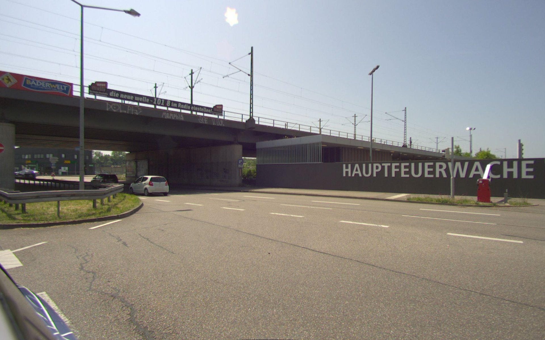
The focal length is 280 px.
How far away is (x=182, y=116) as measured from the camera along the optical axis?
2676cm

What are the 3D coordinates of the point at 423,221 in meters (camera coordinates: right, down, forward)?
(5.22, 1.71, 9.52)

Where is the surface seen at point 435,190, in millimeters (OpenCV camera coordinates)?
(11709, 1484, 19795)

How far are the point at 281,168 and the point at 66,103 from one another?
1855 cm

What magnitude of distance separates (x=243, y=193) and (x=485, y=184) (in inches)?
710

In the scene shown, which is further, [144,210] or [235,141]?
[235,141]

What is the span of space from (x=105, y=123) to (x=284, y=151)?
16.4 m

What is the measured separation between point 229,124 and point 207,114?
2695 millimetres

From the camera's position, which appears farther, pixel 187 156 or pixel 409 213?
pixel 187 156

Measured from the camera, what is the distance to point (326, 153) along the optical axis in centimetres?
3250

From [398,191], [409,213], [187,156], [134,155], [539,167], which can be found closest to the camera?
[409,213]

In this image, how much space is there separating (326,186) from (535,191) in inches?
537

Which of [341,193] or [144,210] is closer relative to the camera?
[144,210]

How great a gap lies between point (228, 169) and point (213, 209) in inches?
787

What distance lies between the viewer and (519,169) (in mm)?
17069

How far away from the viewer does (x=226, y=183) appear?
33.1 metres

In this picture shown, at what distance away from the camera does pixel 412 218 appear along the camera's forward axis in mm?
10384

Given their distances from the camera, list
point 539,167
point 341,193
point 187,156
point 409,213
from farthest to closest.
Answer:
point 187,156
point 341,193
point 539,167
point 409,213

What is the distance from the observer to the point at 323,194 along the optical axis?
2295 cm

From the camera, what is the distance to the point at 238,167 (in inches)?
1274

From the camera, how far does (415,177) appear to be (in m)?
20.7

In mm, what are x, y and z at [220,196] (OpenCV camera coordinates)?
(-3862, 2153, 23041)

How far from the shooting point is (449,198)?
15.6 m
